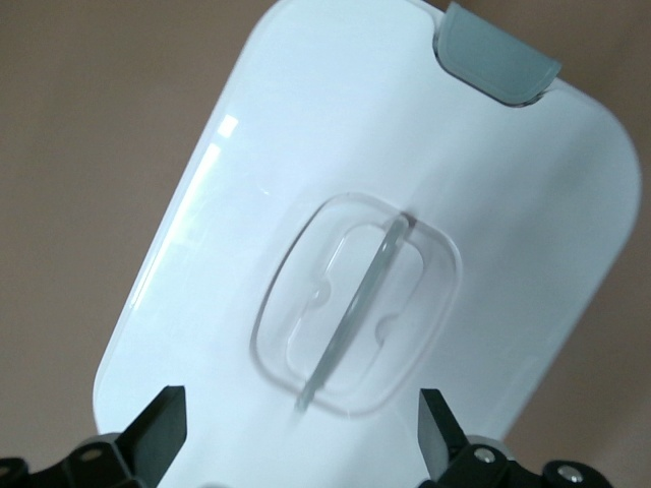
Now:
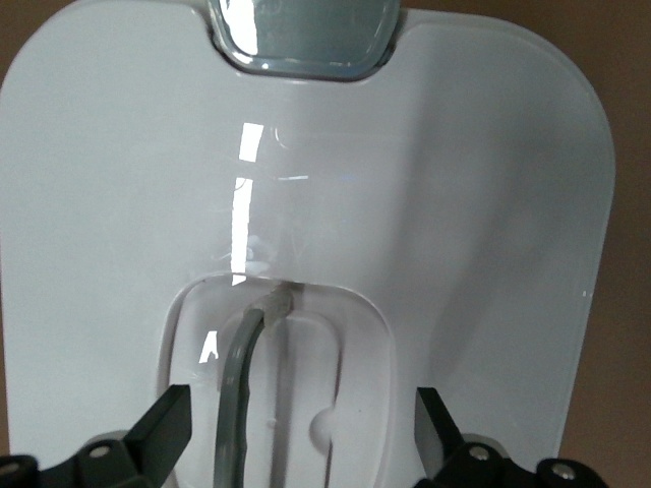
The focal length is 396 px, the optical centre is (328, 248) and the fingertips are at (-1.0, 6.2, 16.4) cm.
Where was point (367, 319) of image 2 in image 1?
[446, 261]
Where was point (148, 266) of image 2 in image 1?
[318, 167]
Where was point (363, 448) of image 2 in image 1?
[405, 351]
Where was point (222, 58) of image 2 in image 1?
[434, 55]
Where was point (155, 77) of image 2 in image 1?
[385, 48]
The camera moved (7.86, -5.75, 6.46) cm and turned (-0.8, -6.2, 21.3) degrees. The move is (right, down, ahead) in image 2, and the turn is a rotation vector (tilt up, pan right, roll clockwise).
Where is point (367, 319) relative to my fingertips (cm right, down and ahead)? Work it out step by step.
Match in image 1: (446, 261)
Lens distortion: small
Without the rotation = (446, 261) rotated by (0.8, 6.2, -21.3) degrees = (489, 202)
Shift in x = 489 − 367 = 122 px
Pixels from centre = 489 − 328 = 161 px
Depth = (focal length × move right − pixels from centre × move ahead) / shift = (396 × 7.86 − 161 × 6.46) / 122 = (3112.56 − 1040.06) / 122 = 2072.5 / 122 = 17.0 cm
Right of the camera = (x − centre x) × depth / focal length = (367 − 328) × 17.0 / 396 = 1.7 cm
Down from the camera = (y − centre y) × depth / focal length = (319 − 248) × 17.0 / 396 = 3.0 cm
Offset = (right, down, depth) − fingertips = (1.7, 3.0, 17.0) − (-1.0, 6.2, 16.4) = (2.7, -3.2, 0.6) cm
Between the fingers? no
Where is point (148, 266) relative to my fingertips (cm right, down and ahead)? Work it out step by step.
Match in image 1: (318, 167)
Lens distortion: small
Without the rotation = (318, 167) rotated by (0.8, 6.2, -21.3) degrees = (330, 163)
Shift in x = 330 − 148 = 182 px
Pixels from centre = 330 − 328 = 2 px
Depth = (focal length × move right − pixels from centre × move ahead) / shift = (396 × 7.86 − 2 × 6.46) / 182 = (3112.56 − 12.92) / 182 = 3099.64 / 182 = 17.0 cm
Right of the camera = (x − centre x) × depth / focal length = (148 − 328) × 17.0 / 396 = -7.7 cm
Down from the camera = (y − centre y) × depth / focal length = (266 − 248) × 17.0 / 396 = 0.8 cm
Offset = (right, down, depth) − fingertips = (-7.7, 0.8, 17.0) − (-1.0, 6.2, 16.4) = (-6.7, -5.4, 0.6) cm
Between the fingers? no
